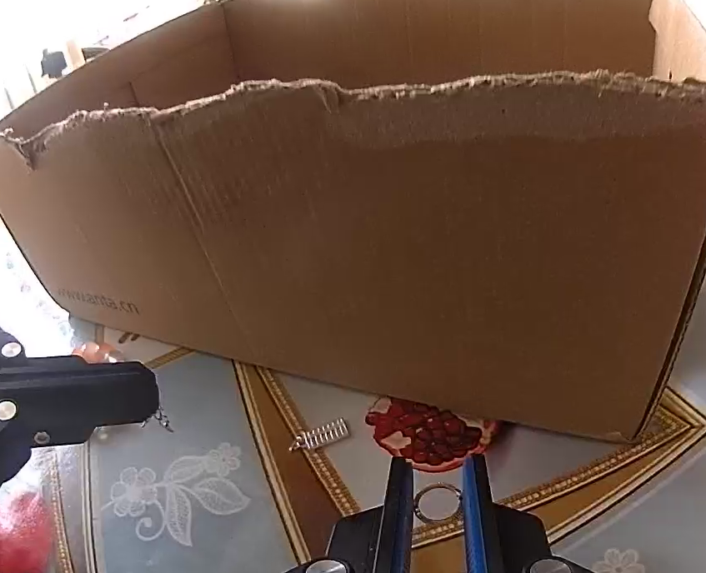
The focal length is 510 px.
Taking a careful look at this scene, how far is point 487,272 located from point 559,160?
0.112 ft

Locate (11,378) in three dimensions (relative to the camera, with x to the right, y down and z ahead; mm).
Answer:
(-105, 23, 128)

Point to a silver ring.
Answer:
[438, 501]

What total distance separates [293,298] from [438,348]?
45mm

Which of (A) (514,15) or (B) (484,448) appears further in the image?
(A) (514,15)

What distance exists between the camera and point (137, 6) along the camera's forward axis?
1.681 meters

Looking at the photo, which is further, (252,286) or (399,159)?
(252,286)

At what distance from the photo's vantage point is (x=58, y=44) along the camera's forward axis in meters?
1.653

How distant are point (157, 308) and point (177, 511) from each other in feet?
0.261

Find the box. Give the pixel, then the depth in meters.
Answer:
(380, 235), 0.119 meters

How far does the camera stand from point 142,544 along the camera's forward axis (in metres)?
0.151

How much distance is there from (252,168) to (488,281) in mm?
63

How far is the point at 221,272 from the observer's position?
0.518 ft

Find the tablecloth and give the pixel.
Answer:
[681,535]

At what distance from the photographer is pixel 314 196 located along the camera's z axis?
11.9 centimetres

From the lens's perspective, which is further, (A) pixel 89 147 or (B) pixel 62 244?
(B) pixel 62 244

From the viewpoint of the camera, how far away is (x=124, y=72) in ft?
0.893

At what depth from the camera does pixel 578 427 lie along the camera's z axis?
0.139m

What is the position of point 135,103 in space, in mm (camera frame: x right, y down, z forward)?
(-138, -115, 286)

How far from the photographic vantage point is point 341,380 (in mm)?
176
